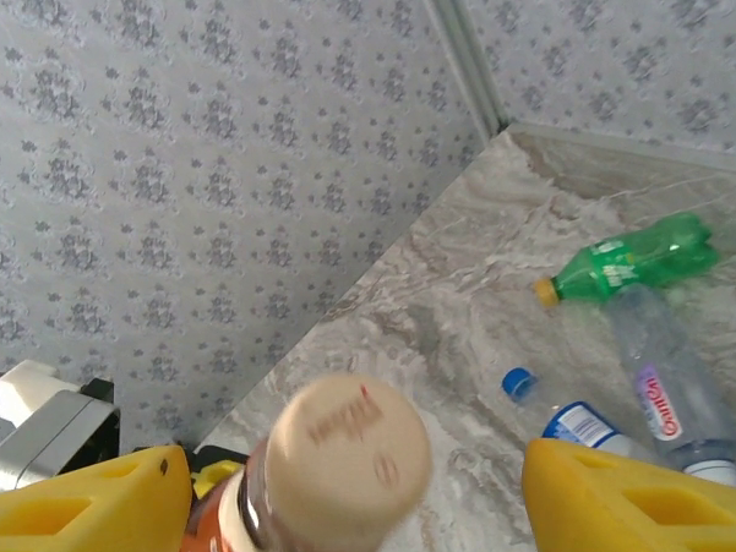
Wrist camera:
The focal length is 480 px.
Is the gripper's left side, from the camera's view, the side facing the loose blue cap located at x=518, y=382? no
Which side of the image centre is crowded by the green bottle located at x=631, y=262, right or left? right
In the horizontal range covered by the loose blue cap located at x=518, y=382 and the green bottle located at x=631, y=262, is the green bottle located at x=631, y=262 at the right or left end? right
